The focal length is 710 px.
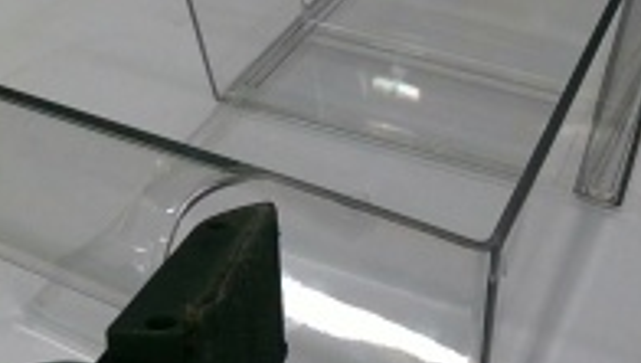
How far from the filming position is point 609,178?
0.221 m

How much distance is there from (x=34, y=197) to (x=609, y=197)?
0.545 ft

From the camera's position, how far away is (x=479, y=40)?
296 mm

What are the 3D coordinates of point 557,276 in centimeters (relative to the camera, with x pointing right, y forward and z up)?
(7.0, 20.3, -2.8)

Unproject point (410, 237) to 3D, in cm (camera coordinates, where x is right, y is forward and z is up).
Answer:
(1.2, 9.3, -0.7)

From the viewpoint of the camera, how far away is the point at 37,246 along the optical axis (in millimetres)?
158

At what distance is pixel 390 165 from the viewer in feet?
0.808

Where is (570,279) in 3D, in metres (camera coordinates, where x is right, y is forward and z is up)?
(0.074, 0.201, -0.029)

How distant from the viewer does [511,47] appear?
290mm

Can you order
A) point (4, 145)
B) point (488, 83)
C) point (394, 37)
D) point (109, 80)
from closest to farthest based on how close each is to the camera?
1. point (4, 145)
2. point (109, 80)
3. point (488, 83)
4. point (394, 37)

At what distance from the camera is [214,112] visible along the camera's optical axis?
0.278 metres

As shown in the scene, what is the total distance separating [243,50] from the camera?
28.8cm

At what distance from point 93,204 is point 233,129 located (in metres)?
0.145

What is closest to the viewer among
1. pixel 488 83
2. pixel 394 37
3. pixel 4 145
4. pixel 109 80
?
pixel 4 145

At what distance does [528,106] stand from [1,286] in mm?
186

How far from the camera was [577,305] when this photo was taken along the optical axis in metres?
0.195

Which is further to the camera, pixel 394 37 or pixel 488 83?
pixel 394 37

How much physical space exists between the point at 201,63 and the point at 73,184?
0.143 metres

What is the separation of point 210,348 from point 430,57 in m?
0.235

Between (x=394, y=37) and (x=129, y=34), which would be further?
(x=394, y=37)

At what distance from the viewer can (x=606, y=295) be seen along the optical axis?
0.196 meters

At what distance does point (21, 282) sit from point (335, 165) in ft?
0.340
